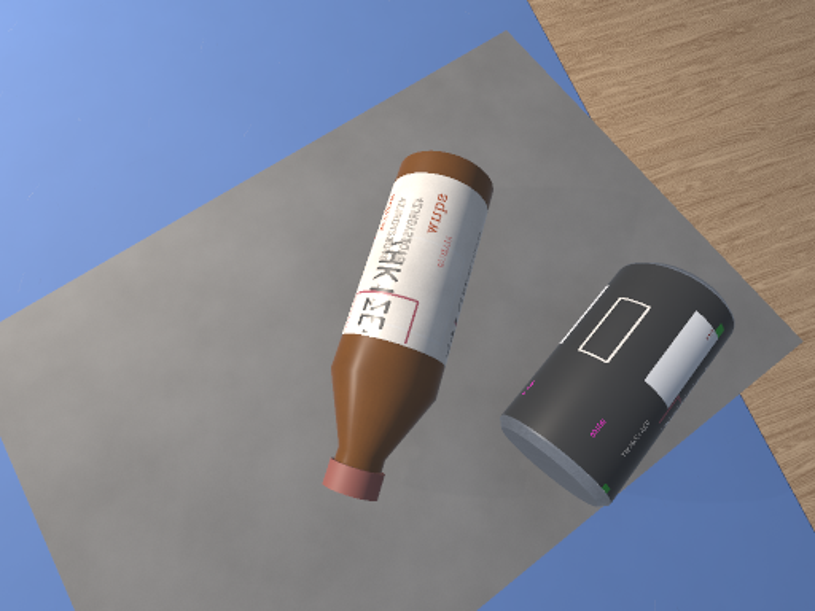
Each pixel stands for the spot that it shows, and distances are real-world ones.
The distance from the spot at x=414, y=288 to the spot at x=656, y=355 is 12.2 centimetres.
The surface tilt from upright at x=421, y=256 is 87 deg.
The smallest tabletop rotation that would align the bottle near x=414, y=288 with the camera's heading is 17 deg.
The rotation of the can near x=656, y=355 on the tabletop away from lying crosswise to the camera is 48 deg.
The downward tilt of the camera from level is 74 deg.
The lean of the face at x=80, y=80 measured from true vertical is 90 deg.
